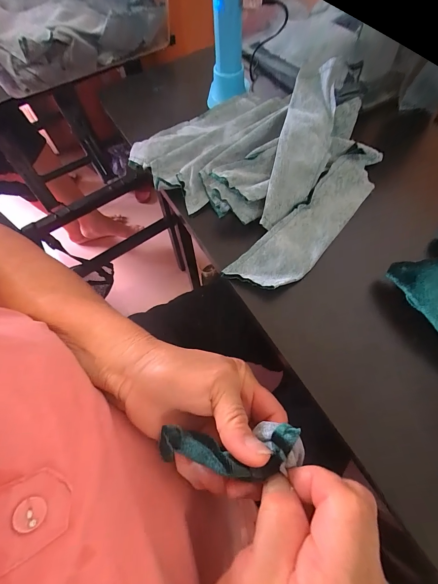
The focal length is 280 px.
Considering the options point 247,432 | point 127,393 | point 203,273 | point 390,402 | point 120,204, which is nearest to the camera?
point 247,432

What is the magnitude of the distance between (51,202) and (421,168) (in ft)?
2.154

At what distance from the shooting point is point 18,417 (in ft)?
0.468

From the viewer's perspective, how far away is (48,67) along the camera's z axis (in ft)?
1.221

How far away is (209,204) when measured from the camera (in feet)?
0.969

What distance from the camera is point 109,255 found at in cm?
83.5

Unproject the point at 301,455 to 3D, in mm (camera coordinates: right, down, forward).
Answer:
(52, 103, 175)

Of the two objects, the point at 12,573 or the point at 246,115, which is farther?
the point at 246,115

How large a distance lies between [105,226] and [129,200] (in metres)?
0.282

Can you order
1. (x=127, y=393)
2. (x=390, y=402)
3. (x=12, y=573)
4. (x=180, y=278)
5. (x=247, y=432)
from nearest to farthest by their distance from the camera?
(x=12, y=573) → (x=247, y=432) → (x=127, y=393) → (x=390, y=402) → (x=180, y=278)

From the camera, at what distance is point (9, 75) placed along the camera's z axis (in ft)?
1.240

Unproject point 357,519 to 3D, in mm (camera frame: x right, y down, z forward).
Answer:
(64, 105, 129)

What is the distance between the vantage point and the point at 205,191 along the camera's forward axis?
0.961 ft

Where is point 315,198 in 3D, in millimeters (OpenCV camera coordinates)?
(97, -94, 279)

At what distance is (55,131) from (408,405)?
58.50 inches

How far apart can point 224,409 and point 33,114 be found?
4.600ft

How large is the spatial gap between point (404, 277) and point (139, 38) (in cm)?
51.1

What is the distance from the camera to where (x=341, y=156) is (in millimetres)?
288

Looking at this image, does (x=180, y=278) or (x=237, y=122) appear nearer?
(x=237, y=122)

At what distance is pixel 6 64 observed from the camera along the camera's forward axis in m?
0.371

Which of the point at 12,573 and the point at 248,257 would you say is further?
the point at 248,257

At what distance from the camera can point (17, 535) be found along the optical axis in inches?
4.63

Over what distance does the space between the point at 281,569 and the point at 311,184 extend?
0.283 meters
